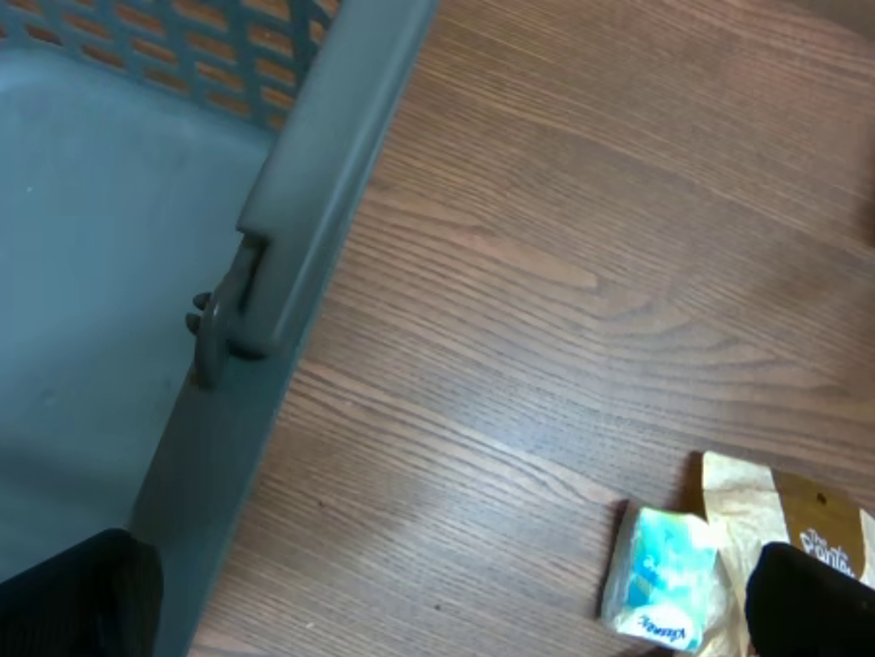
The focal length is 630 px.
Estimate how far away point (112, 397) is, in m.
0.334
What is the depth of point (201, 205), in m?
0.353
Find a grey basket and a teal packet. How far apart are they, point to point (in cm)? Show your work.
Grey basket: pixel (66, 133), depth ≈ 34.8 cm
Teal packet: pixel (658, 590), depth ≈ 35.0 cm
Offset across the image ≈ 42.0 cm
Depth offset = 35.0 − 34.8 = 0.2 cm
Total distance = √(offset across the image² + depth offset²) = √(42.0² + 0.2²) = 42.0 cm
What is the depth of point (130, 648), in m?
0.091
